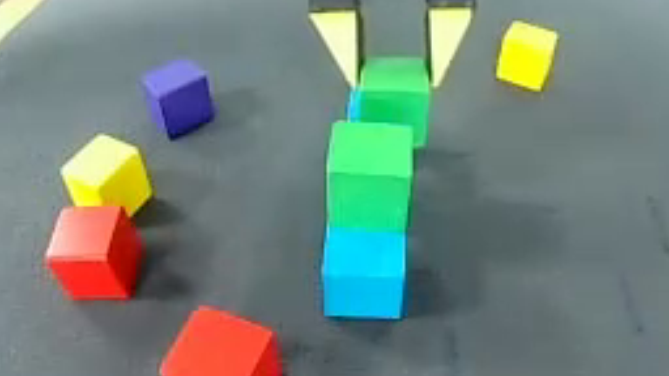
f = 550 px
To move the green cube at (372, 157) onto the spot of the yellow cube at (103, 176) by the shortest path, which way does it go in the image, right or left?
left
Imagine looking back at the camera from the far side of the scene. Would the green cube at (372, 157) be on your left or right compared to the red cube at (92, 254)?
left
